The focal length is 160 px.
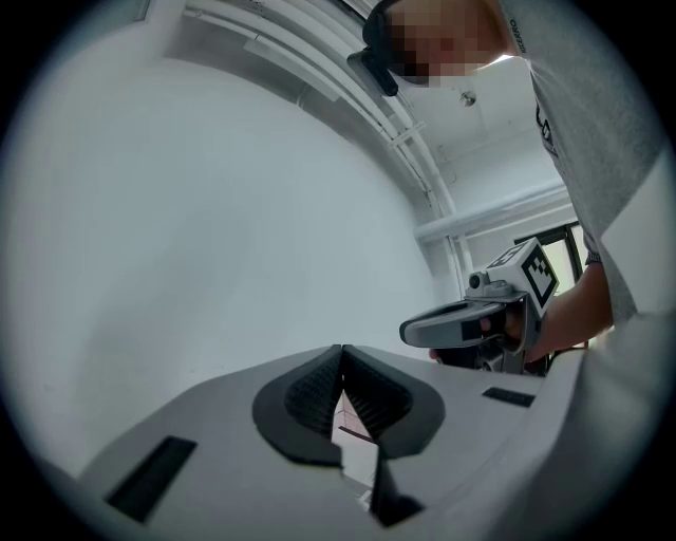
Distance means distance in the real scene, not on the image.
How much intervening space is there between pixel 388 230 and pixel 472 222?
848 mm

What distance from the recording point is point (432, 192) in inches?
56.45

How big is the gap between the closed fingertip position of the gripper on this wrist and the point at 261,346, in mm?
414

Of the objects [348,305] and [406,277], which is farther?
[406,277]

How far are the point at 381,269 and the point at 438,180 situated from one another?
120.2 cm

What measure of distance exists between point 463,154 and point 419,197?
76.4cm

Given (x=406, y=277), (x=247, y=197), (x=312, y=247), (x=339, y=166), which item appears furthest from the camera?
(x=406, y=277)

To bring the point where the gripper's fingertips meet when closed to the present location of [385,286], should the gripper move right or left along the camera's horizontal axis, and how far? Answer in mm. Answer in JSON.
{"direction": "right", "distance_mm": 266}

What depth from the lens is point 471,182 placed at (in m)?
1.293

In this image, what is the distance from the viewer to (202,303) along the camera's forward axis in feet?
1.060

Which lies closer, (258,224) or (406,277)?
(258,224)

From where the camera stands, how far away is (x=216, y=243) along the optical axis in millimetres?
375

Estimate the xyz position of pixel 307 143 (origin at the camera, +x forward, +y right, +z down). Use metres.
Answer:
(0.689, -0.156, -0.640)

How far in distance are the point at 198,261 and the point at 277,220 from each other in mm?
286

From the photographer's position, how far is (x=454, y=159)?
4.543 feet

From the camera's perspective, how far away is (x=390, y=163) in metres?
1.386

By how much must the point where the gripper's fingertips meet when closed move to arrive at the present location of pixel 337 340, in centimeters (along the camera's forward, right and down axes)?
(49.9, -1.2, 24.2)

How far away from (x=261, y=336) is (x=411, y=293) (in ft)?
3.521

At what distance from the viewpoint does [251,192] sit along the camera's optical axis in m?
0.473

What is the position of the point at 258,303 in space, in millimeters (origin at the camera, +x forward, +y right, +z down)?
(432, -234, 106)

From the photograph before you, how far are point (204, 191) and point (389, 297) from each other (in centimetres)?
98.4

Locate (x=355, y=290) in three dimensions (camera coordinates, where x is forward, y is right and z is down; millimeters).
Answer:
(737, 80, 105)

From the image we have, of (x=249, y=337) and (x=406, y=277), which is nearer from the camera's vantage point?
(x=249, y=337)

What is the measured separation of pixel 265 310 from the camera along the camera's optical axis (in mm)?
444

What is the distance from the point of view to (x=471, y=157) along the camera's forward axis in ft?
4.139

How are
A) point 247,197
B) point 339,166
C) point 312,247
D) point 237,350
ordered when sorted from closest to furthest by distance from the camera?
point 237,350 < point 247,197 < point 312,247 < point 339,166

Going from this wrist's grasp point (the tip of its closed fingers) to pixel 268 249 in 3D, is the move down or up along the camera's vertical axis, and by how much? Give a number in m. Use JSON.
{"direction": "up", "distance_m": 0.111}
